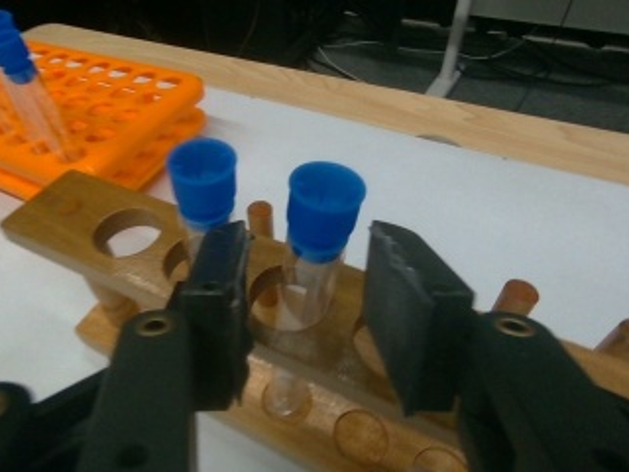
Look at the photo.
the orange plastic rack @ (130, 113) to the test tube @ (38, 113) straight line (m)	0.07
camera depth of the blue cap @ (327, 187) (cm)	9
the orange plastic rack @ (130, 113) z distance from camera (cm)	27
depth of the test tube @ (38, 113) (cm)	21
